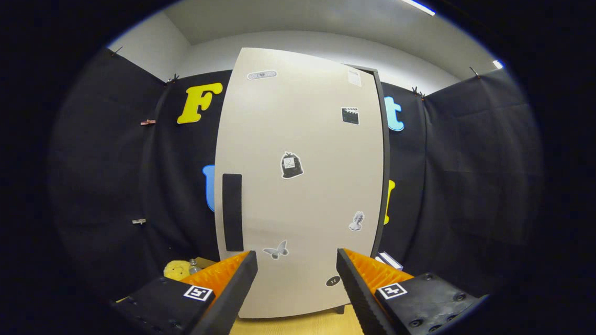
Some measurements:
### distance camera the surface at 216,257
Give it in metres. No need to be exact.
It's about 0.75 metres away.

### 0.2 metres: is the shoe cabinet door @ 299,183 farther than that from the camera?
Yes.

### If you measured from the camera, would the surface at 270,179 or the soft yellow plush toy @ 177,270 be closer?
The surface at 270,179, by the look of it.

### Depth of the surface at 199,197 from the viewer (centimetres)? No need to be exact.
Estimated at 78 centimetres.

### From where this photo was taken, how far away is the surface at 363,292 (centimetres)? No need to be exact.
Estimated at 7 centimetres.

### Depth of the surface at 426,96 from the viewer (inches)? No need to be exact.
I'd say 36 inches.

